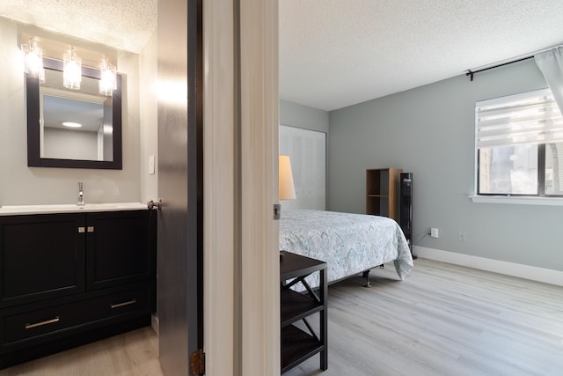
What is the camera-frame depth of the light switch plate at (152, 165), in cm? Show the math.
Edge pixels: (151, 155), (151, 175)
Real size across the view: about 14.8 cm
Size in the image = 175 - 155 = 20 px
Focal length: about 250 px
Depth = focal length * real size / size in the image = 250 * 14.8 / 20 = 185.0 cm
